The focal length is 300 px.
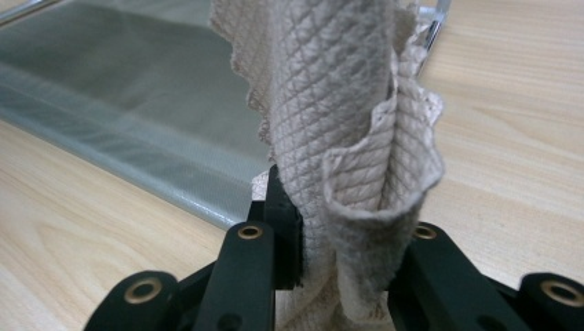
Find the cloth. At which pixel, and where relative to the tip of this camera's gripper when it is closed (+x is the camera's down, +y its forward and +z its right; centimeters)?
(345, 138), offset (-1.4, -4.8, 0.3)

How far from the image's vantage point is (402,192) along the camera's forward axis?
0.063 meters

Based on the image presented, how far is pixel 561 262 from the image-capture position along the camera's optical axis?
0.132 meters

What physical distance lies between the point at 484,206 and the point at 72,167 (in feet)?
0.807

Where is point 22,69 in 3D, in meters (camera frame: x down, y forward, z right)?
(-0.092, 0.282, -0.255)

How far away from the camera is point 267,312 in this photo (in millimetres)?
50

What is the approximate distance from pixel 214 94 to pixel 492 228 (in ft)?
0.655

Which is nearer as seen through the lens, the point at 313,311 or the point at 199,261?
the point at 313,311

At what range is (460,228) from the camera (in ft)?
0.478

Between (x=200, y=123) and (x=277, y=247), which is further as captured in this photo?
(x=200, y=123)

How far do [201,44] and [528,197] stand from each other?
278 millimetres

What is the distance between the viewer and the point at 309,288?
8.4 cm

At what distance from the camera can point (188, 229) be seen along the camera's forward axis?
0.157 meters

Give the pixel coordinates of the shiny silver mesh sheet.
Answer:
(124, 76)

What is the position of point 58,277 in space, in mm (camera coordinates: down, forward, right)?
(54, 144, -113)

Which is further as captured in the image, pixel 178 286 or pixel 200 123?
pixel 200 123

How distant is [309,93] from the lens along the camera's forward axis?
0.061m

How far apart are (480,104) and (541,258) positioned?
11.1 cm

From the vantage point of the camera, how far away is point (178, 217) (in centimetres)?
16.2
